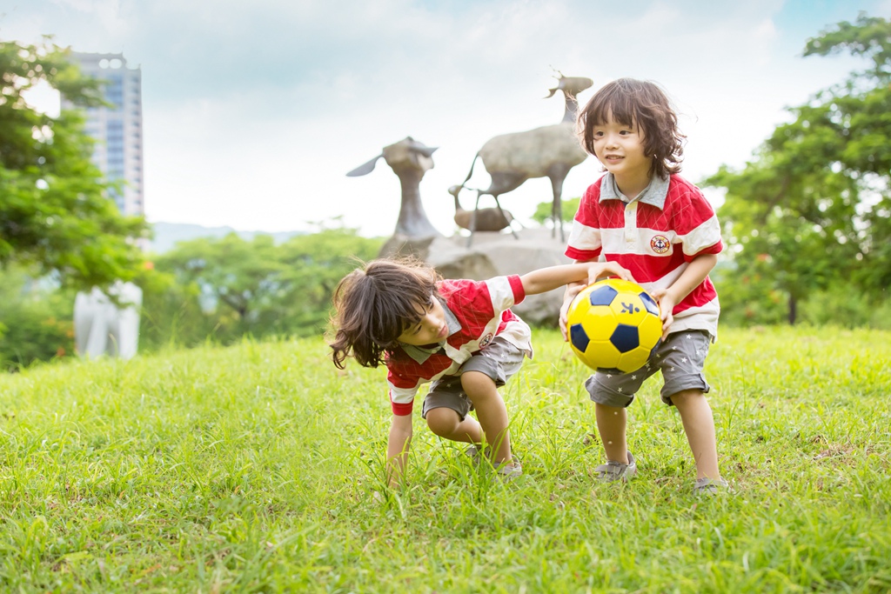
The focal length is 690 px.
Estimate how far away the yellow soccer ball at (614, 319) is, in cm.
200.8
